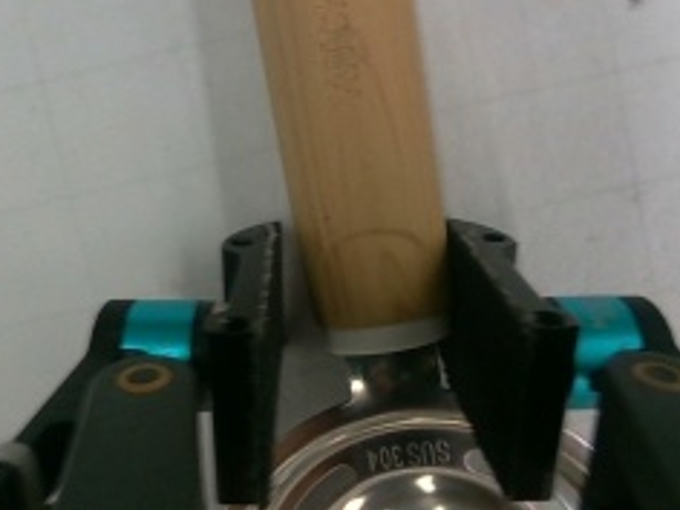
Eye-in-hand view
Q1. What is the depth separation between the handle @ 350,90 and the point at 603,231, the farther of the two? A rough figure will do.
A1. 3 cm.

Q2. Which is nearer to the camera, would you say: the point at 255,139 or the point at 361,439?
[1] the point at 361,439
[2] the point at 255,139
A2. [1]

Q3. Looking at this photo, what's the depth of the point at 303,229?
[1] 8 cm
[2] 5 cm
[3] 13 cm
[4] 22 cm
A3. [1]

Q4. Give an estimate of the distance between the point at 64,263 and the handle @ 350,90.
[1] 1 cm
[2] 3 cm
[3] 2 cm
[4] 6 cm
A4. [4]

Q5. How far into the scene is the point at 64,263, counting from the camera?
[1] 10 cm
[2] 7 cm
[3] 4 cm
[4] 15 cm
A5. [1]

